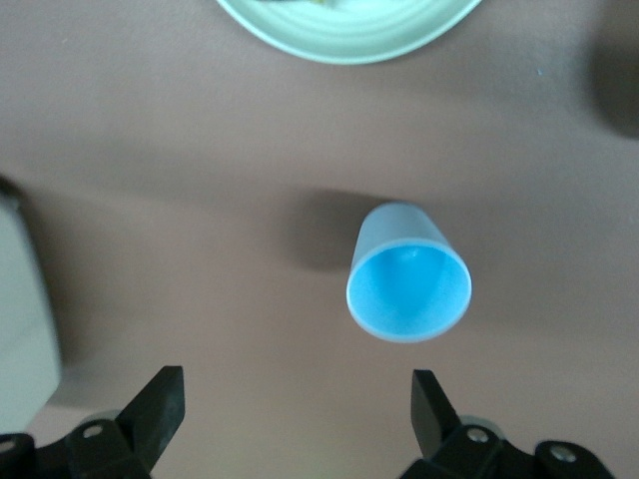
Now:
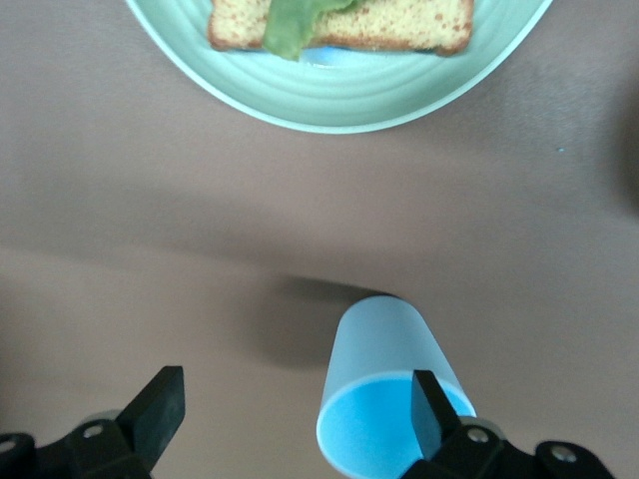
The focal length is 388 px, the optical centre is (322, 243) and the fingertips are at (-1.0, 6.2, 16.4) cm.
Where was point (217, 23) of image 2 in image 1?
out of view
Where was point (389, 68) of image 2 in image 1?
[394, 9]
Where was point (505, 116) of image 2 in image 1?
[492, 46]
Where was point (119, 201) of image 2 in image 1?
[178, 133]
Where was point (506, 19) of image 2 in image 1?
out of view
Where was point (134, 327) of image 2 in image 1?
[191, 246]
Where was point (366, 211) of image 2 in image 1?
[379, 131]
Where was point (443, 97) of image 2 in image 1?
[438, 28]
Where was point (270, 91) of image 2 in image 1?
[300, 32]
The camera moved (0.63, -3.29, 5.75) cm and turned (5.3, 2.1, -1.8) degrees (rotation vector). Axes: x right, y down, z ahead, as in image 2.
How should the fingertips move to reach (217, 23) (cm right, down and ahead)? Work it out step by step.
In image 1: out of view, so can't triangulate
Depth by eye ≈ 16.2 cm
Right of the camera ≈ -4.5 cm
Down from the camera ≈ -9.3 cm
Offset = (right, down, depth) - fingertips = (-4.5, -9.3, 16.2) - (-1.0, 6.2, 16.4) = (-3.5, -15.5, -0.2) cm
If I closed now, would that point be between the fingertips? no
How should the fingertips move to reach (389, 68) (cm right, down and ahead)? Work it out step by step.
In image 1: (394, 9)
Lens distortion: small, but there's too little parallax to triangulate reliably
Depth by eye ≈ 17.9 cm
Right of the camera = (x - centre x) · depth / focal length = (389 - 322) · 17.9 / 388 = 3.1 cm
Down from the camera = (y - centre y) · depth / focal length = (68 - 243) · 17.9 / 388 = -8.1 cm
Offset = (right, down, depth) - fingertips = (3.1, -8.1, 17.9) - (-1.0, 6.2, 16.4) = (4.1, -14.3, 1.5) cm
If I closed now, would that point be between the fingertips? no
